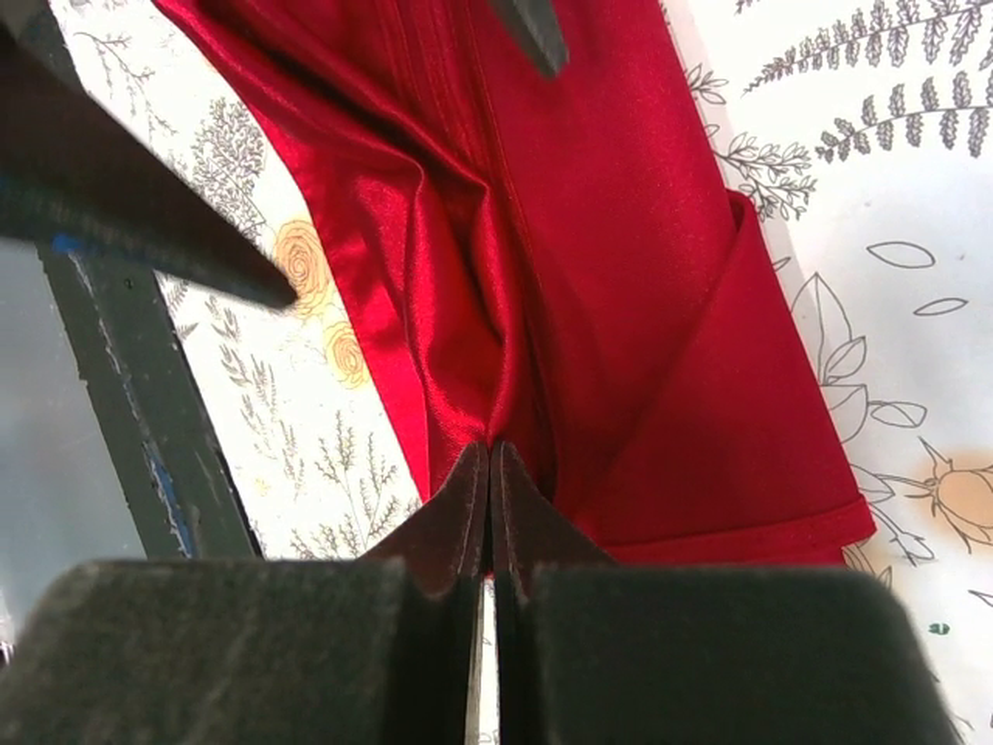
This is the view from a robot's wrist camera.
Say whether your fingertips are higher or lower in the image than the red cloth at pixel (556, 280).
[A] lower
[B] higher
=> [A]
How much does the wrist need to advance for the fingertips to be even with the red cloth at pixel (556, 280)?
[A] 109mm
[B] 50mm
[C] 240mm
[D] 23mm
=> [B]
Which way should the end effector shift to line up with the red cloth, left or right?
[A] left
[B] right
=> [B]
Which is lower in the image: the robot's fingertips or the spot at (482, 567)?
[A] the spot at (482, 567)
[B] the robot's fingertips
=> [A]
